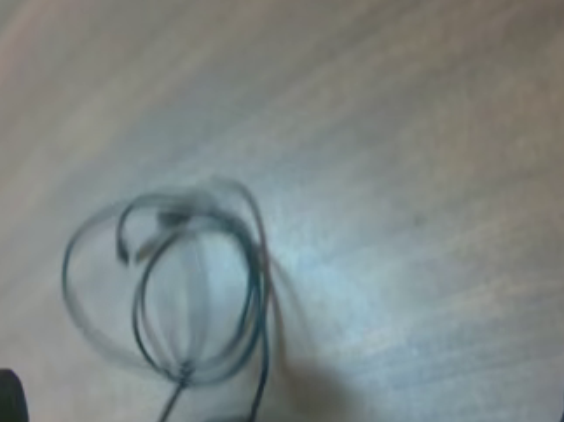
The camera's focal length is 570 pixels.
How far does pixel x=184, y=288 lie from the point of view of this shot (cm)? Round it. It's 37 cm away.
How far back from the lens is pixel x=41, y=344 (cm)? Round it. 48 cm, roughly.
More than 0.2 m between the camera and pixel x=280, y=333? yep
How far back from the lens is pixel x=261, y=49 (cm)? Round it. Its depth is about 34 cm.
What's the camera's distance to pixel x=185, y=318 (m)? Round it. That's 0.37 m.
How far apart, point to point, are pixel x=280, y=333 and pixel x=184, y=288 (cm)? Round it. The distance is about 8 cm.
